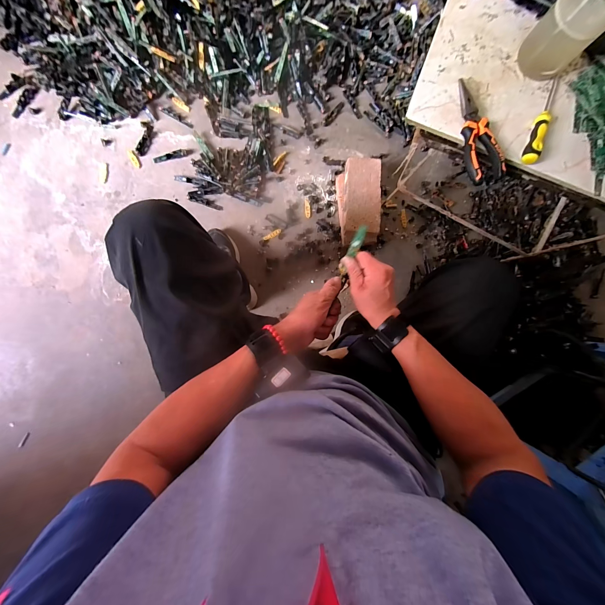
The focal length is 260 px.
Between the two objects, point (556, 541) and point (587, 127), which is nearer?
point (556, 541)

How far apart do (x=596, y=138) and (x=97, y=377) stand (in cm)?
119.6

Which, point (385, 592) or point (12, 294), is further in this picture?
point (12, 294)

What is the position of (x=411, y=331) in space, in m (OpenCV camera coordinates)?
(0.157, 0.041, 0.376)

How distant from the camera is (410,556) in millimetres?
184

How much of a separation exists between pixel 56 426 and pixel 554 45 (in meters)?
1.325

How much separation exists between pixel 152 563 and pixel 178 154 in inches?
35.78

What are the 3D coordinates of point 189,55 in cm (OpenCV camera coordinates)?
(-31.5, -69.2, 73.4)

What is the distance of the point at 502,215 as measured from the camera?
810 mm

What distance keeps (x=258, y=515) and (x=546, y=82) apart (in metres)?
0.680

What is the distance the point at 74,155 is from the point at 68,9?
336 millimetres

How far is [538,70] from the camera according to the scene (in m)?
0.393

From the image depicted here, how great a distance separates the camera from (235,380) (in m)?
0.325

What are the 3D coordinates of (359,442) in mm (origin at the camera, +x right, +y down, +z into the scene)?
(62, 153, 286)

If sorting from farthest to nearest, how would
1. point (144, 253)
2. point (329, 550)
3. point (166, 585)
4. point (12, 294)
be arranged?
point (12, 294) > point (144, 253) > point (329, 550) > point (166, 585)

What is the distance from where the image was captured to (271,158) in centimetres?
80.5

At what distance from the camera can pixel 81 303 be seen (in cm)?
76.1

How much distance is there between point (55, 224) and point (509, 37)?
3.613 ft

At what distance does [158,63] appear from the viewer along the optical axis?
73.5 centimetres

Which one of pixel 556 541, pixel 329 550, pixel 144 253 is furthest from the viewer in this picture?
pixel 144 253

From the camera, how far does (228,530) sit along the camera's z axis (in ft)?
0.585

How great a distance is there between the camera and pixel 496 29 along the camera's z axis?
40.4cm

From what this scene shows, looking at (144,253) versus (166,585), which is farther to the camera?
(144,253)
